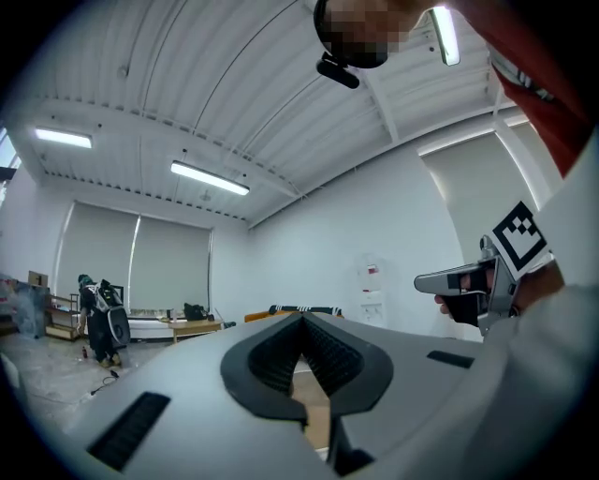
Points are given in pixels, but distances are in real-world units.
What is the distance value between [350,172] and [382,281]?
1721mm

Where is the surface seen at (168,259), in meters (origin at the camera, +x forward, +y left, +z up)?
(2.287, 2.679, -0.420)

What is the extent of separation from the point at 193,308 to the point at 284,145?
10.766ft

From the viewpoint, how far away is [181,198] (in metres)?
2.34

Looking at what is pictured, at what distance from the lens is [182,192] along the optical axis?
219.7cm

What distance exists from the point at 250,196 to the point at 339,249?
1993mm

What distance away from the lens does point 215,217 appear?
3071 millimetres

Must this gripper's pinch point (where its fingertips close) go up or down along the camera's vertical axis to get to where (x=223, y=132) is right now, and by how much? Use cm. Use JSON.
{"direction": "up", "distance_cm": 135.2}

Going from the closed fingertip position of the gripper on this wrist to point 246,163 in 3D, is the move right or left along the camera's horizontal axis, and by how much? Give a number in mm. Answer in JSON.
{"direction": "left", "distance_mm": 768}

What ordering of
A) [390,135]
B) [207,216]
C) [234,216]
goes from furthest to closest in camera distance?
[234,216] > [207,216] > [390,135]

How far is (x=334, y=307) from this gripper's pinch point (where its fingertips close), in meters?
2.15

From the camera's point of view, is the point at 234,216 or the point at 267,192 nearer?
the point at 267,192

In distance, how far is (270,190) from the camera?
2.65 metres

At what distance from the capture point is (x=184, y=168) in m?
1.34

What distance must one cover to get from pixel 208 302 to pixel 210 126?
10.679ft

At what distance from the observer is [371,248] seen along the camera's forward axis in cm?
177.0

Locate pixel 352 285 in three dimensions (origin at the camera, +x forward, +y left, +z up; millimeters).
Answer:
(1855, -734, -651)

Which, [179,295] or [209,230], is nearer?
[179,295]

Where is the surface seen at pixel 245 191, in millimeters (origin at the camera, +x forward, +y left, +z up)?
(2019, 818, 714)

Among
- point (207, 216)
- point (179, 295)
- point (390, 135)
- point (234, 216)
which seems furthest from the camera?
point (234, 216)

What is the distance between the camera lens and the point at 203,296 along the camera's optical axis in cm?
264.6

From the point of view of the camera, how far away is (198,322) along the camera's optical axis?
6.345ft

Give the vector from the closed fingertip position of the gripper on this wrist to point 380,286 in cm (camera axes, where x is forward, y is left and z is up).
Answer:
(134.1, -91.5, -49.2)

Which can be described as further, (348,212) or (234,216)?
(234,216)

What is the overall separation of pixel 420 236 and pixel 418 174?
82.4 centimetres

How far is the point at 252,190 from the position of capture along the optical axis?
100.62 inches

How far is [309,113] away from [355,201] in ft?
4.34
